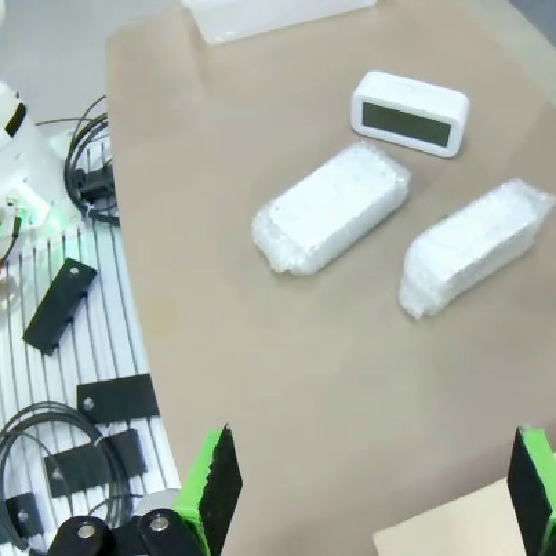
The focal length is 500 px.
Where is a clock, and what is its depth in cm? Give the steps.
Position in the image: (410, 112)
Edges: (352, 98), (466, 128)
Apparent span = √((466 − 352)² + (128 − 98)²) = 118 px
True span ≈ 13.6 cm
Depth = focal length × true span ÷ apparent span = 500 × 13.6 ÷ 118 = 57.6 cm
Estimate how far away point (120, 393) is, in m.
0.612
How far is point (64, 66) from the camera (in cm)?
199.1
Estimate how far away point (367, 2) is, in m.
0.710
